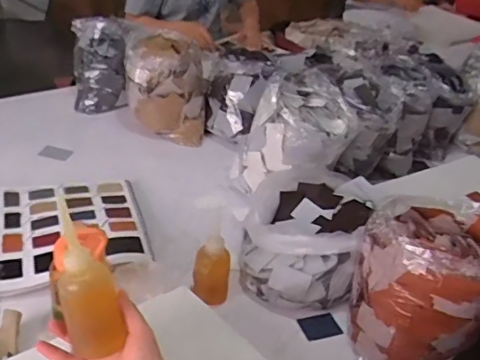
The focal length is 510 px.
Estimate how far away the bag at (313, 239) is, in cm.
94.4
